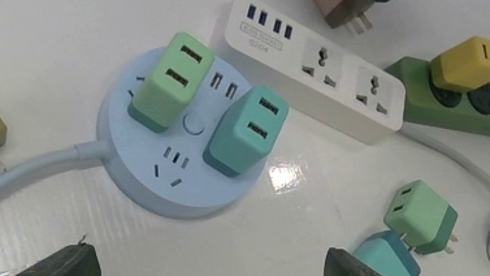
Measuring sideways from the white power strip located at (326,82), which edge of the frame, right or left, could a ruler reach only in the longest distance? left
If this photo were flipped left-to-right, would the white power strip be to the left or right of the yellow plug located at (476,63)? right
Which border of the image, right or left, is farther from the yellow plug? left
